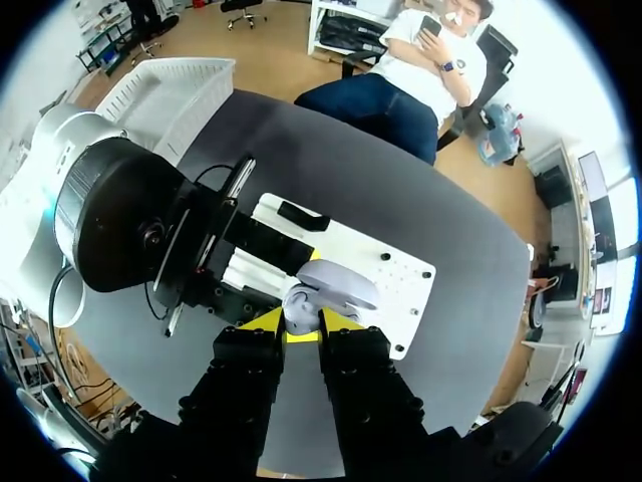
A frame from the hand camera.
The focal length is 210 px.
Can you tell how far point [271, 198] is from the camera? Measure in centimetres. 30.1
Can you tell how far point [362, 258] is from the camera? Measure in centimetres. 29.4
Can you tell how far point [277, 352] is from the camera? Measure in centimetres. 7.7
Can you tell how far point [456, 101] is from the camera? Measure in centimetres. 64.5
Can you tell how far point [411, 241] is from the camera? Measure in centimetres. 31.2
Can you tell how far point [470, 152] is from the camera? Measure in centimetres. 132.3
